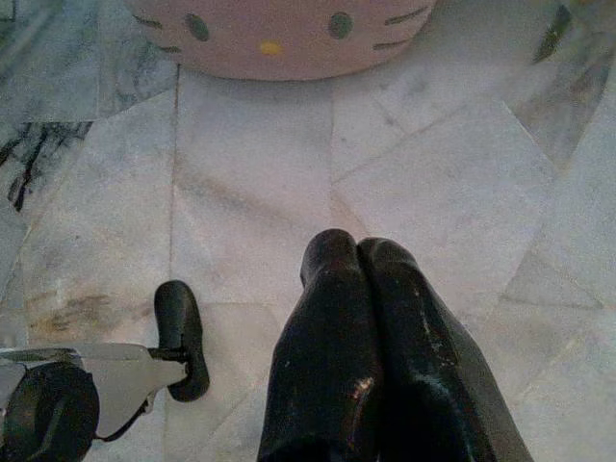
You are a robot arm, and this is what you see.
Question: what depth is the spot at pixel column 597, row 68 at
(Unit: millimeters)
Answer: 623

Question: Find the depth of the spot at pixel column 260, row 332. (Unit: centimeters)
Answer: 63.8

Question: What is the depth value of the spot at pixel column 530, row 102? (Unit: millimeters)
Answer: 627

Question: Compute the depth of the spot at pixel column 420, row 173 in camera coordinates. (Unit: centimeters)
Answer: 63.5

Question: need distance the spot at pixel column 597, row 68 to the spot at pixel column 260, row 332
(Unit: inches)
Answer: 27.1

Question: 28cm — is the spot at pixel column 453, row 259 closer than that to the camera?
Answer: no

